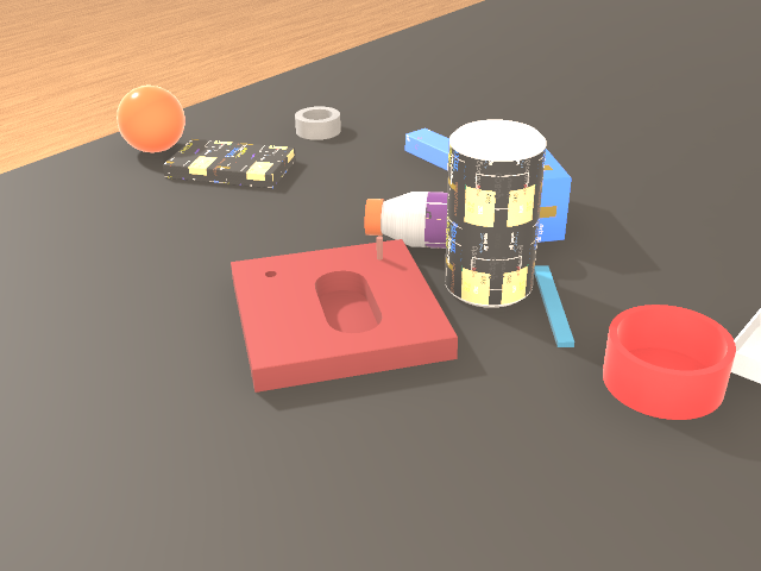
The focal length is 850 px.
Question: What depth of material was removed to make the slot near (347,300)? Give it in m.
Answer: about 0.017m

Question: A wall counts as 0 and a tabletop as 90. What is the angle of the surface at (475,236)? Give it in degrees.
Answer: about 0 deg

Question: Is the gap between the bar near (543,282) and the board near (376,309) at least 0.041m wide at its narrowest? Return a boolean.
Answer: true

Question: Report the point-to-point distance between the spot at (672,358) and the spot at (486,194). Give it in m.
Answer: about 0.163m

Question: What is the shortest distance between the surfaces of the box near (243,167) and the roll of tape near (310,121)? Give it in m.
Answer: about 0.057m

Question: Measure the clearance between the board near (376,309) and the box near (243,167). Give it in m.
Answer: about 0.157m

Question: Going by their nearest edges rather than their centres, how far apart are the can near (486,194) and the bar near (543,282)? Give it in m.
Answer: about 0.005m

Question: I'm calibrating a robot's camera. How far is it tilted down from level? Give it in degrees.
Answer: about 32 deg

